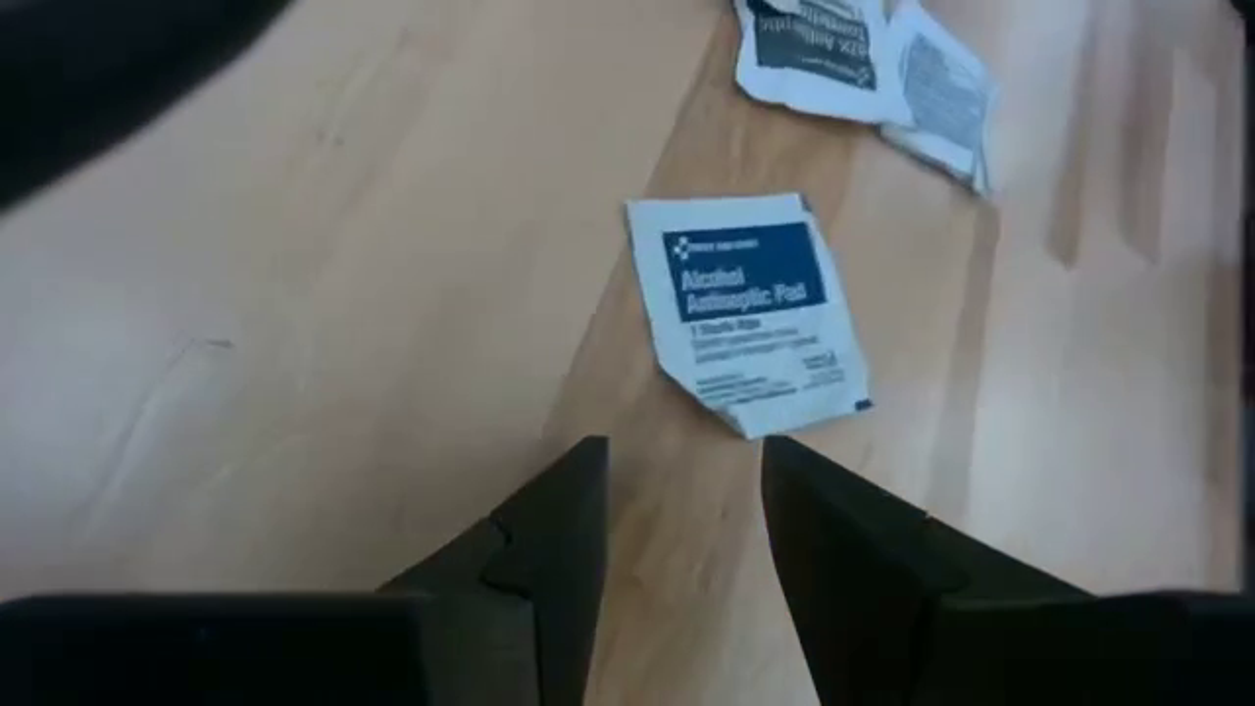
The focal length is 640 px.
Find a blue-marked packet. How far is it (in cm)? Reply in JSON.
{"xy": [752, 326], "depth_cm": 13.2}
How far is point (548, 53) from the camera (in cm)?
12.3
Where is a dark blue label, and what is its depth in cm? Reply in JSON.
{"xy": [742, 267], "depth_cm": 13.3}
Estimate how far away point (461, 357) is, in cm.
10.5
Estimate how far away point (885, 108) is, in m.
0.161
